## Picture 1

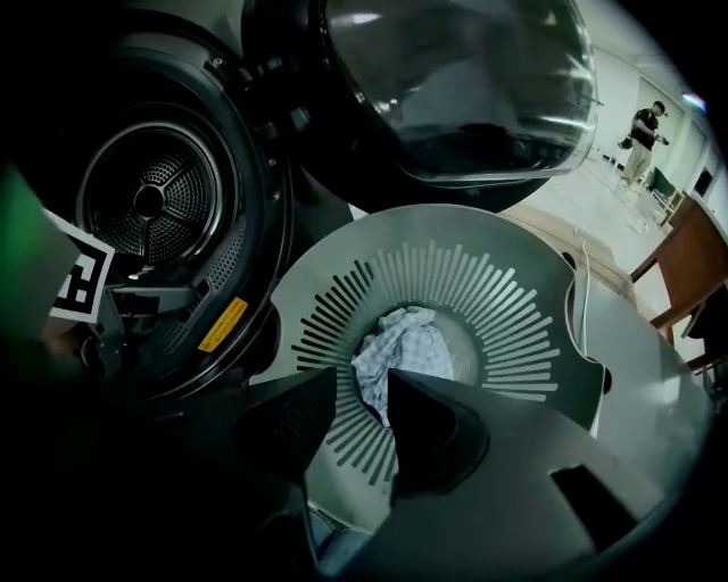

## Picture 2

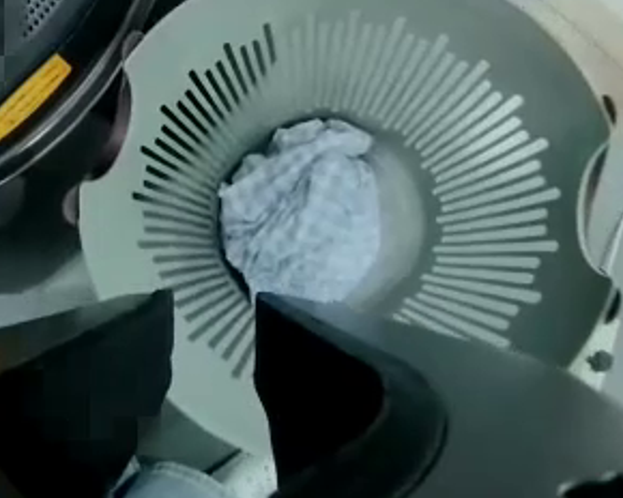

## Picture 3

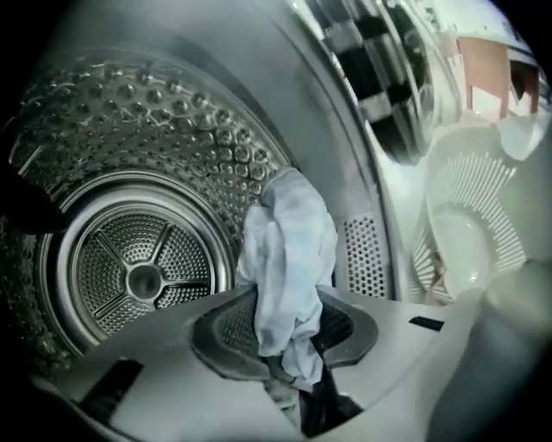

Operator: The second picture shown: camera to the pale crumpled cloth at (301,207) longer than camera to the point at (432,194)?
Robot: No
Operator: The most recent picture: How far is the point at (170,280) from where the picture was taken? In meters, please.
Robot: 0.283
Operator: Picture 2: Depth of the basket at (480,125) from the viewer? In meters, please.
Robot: 0.295
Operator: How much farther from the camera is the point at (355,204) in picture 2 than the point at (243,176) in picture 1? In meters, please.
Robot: 0.233
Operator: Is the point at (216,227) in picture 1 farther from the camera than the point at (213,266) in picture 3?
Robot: No
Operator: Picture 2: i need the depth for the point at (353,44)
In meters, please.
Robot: 0.275
